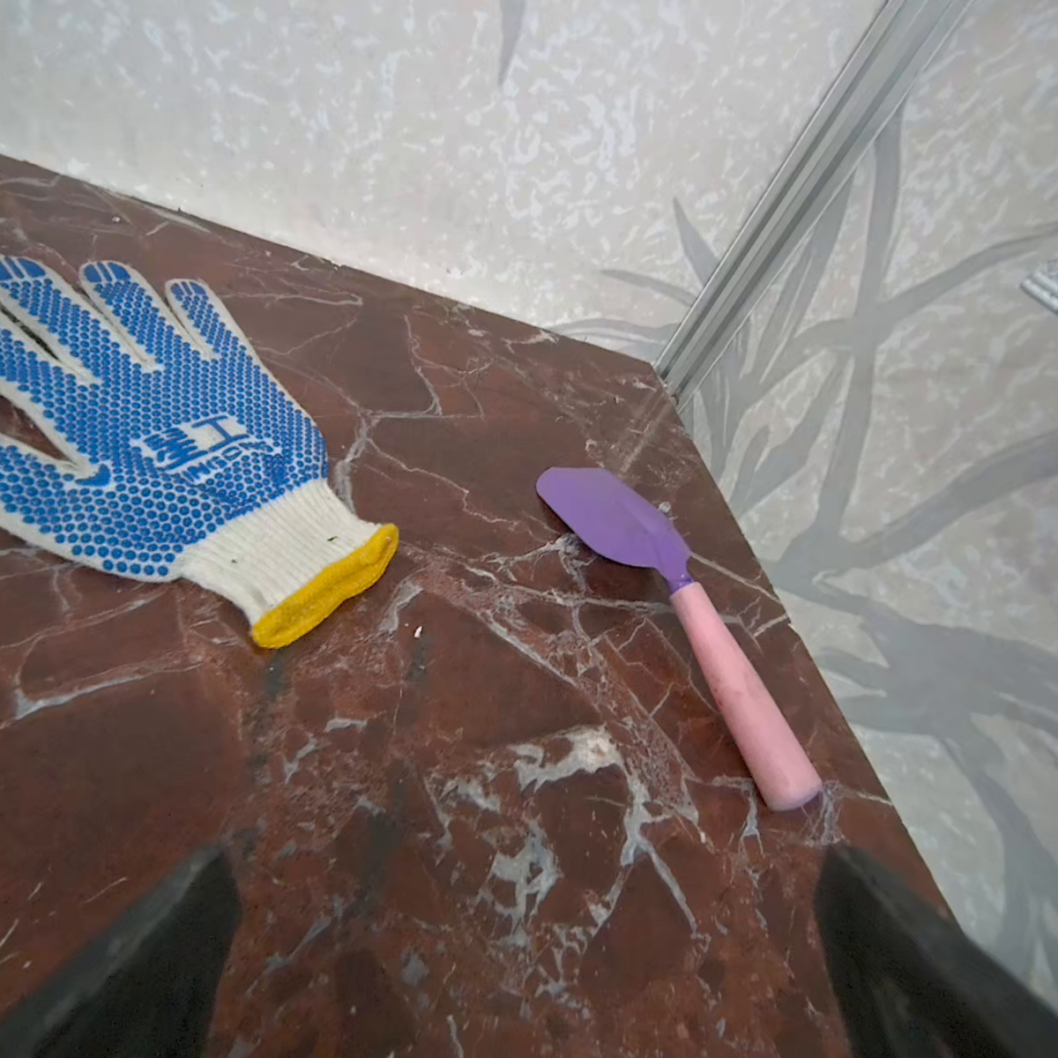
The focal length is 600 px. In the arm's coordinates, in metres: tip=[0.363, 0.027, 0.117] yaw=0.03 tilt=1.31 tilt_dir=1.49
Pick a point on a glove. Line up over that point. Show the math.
Glove: pixel (185, 487)
Where the gripper would land: (369, 1018)
Gap right in the image: about -0.102 m
Gap up in the image: about 0.147 m
Image right, in the arm's axes = (cos(yaw), sin(yaw)) = (cos(0.03), sin(0.03)) = (1.000, 0.030)
Image up, in the arm's axes = (-sin(yaw), cos(yaw)) = (-0.030, 1.000)
Move = gap right * image right + gap up * image up = -0.102 * (1.000, 0.030) + 0.147 * (-0.030, 1.000) = (-0.106, 0.144) m
Target = tip + move = (0.363, 0.027) + (-0.106, 0.144) = (0.257, 0.171) m
Distance to move = sqrt((-0.106)^2 + 0.144^2) = 0.179 m
Already lined up (within 0.02 m)? 0.179 >= 0.02, so no
